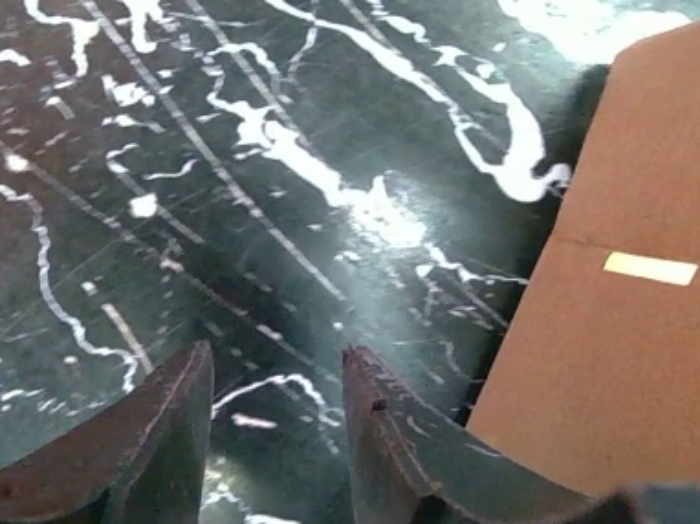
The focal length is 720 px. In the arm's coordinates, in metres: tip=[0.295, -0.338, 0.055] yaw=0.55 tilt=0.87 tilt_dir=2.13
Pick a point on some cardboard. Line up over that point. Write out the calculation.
Cardboard: pixel (688, 343)
Where the gripper would land: (279, 340)
Error right in the picture ≈ 0.068 m
Error up in the picture ≈ 0.008 m
Picture right, in the arm's axes = (cos(yaw), sin(yaw)) = (cos(0.55), sin(0.55)) = (0.853, 0.523)
Picture up, in the arm's axes = (-sin(yaw), cos(yaw)) = (-0.523, 0.853)
Move = error right · picture right + error up · picture up = 0.068 · (0.853, 0.523) + 0.008 · (-0.523, 0.853) = (0.054, 0.042) m
Goal = tip + move = (0.295, -0.338) + (0.054, 0.042) = (0.349, -0.296) m
Distance to move = √(0.054² + 0.042²) = 0.068 m
Lined up before the move (within 0.02 m)? 0.068 ≥ 0.02, so no
